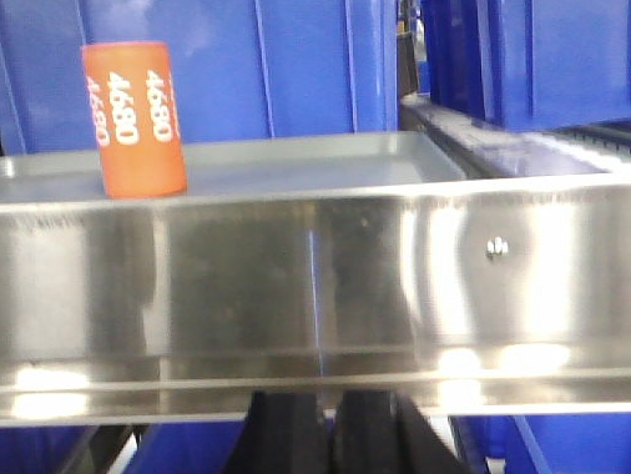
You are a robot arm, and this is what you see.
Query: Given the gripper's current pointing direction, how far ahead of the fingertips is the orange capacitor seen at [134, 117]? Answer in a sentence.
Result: The axial distance from the jaws to the orange capacitor seen at [134, 117] is 24.0 cm.
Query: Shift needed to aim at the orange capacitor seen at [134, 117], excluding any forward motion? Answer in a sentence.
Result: To point right at the orange capacitor seen at [134, 117], I need to shift 9.9 cm left and 2.5 cm up.
